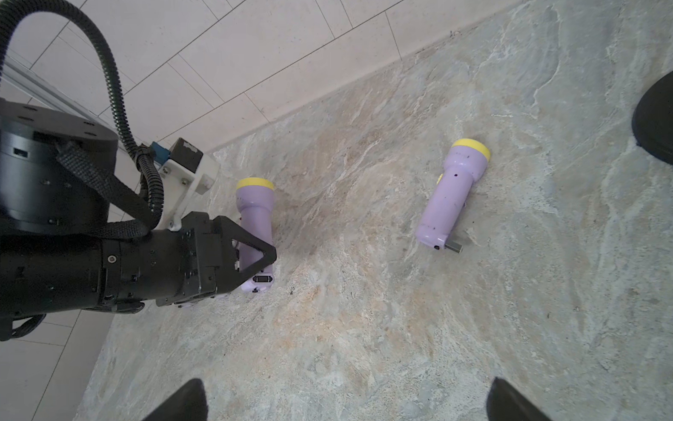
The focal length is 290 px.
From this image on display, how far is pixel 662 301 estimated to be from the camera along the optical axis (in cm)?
22.5

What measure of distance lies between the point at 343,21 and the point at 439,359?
510mm

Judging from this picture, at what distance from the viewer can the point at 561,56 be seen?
1.243 feet

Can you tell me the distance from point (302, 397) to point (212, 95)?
0.59m

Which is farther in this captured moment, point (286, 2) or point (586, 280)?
point (286, 2)

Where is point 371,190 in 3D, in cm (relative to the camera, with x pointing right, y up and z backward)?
(5.4, 2.7, -44.1)

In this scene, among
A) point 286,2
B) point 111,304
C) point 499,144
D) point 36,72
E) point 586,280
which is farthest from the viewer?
point 36,72

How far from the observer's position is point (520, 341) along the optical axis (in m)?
0.26

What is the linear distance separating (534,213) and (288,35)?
482 mm

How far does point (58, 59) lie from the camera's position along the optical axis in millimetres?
614

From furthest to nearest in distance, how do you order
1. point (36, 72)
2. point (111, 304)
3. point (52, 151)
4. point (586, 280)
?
point (36, 72) > point (586, 280) > point (111, 304) > point (52, 151)

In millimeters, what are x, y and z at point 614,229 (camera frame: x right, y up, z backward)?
(263, -17, -264)

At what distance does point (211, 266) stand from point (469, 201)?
29.8 cm

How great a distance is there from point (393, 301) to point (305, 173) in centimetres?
28.9

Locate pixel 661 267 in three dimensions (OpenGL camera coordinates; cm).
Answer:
(27.7, -4.5, -23.5)

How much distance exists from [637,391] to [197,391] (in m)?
0.31

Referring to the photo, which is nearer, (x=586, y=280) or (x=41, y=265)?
(x=41, y=265)

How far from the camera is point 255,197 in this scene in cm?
35.1

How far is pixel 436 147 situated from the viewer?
41.4cm

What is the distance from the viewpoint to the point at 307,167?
548 mm

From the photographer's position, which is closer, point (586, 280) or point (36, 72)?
point (586, 280)

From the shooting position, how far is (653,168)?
0.27 m

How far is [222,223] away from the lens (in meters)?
0.28
